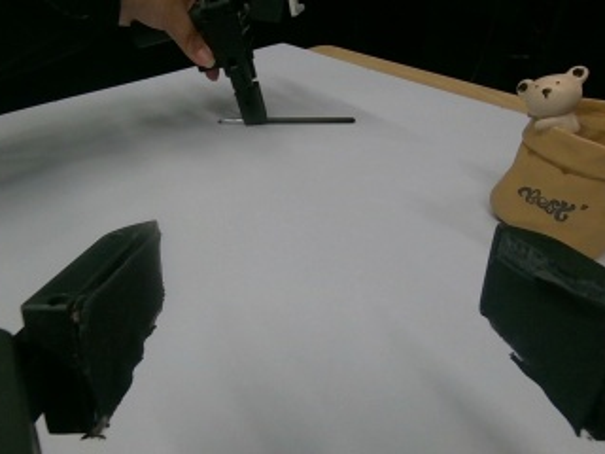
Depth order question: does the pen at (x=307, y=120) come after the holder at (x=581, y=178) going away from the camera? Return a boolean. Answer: true
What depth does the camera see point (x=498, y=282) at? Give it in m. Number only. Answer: 0.088
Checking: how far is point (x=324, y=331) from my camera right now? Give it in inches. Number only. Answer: 9.0
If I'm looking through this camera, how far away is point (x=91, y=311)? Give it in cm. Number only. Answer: 6.4
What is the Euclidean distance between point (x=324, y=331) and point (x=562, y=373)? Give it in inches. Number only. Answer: 6.4
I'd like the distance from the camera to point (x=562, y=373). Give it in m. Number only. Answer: 0.073
